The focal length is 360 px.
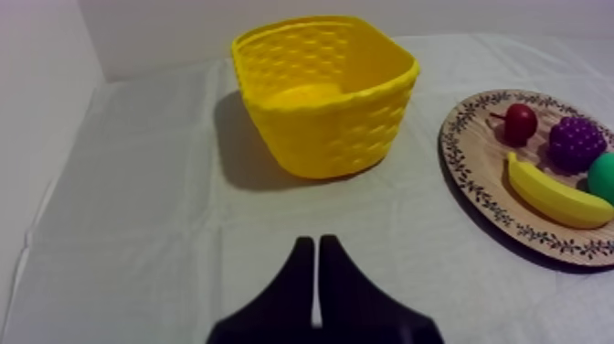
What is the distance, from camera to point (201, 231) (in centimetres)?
36.3

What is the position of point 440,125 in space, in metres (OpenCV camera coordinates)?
(0.184, -0.067, 0.459)

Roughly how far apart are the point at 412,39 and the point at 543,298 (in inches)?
22.13

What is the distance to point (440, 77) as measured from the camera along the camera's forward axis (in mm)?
554

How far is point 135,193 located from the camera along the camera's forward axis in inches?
16.19

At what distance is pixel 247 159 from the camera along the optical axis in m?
0.439

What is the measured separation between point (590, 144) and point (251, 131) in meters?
0.459

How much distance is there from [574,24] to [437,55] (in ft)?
1.627

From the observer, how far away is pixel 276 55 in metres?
0.502

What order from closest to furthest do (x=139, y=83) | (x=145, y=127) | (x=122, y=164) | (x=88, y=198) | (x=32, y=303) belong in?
(x=32, y=303) < (x=88, y=198) < (x=122, y=164) < (x=145, y=127) < (x=139, y=83)

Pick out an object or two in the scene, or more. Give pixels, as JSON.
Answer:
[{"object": "basket", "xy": [322, 92]}]

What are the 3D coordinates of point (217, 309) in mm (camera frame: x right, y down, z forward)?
(-81, 121, 295)

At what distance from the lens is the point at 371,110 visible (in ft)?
1.108

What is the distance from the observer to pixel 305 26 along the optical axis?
1.601 feet

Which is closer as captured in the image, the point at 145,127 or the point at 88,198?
the point at 88,198

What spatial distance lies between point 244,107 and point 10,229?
0.385 metres

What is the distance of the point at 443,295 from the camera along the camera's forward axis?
0.938 feet

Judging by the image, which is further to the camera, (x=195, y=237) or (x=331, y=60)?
(x=331, y=60)
